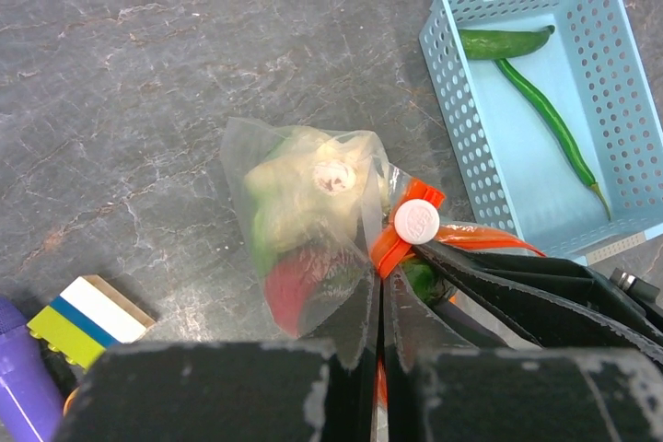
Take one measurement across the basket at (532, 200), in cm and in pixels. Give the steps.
True size ~ 21.7 cm
Edge pixels: (454, 150), (649, 90)
Size in the image = sqrt((649 - 454)**2 + (150 - 90)**2) = 204 px
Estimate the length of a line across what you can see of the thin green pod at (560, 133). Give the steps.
True size ~ 19.3 cm
Edge pixels: (505, 58), (600, 189)
Size in the image = sqrt((600 - 505)**2 + (189 - 58)**2) = 162 px
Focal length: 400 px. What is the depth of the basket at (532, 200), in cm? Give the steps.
Distance = focal length * true size / size in the image = 400 * 21.7 / 204 = 42.5 cm
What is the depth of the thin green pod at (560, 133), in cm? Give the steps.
Distance = focal length * true size / size in the image = 400 * 19.3 / 162 = 47.7 cm
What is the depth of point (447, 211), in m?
0.43
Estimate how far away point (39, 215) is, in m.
0.32
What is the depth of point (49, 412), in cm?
29.1
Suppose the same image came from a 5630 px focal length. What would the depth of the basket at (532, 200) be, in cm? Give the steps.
Distance = focal length * true size / size in the image = 5630 * 21.7 / 204 = 598.9 cm
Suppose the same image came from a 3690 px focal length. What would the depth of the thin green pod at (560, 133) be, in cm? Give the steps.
Distance = focal length * true size / size in the image = 3690 * 19.3 / 162 = 439.6 cm
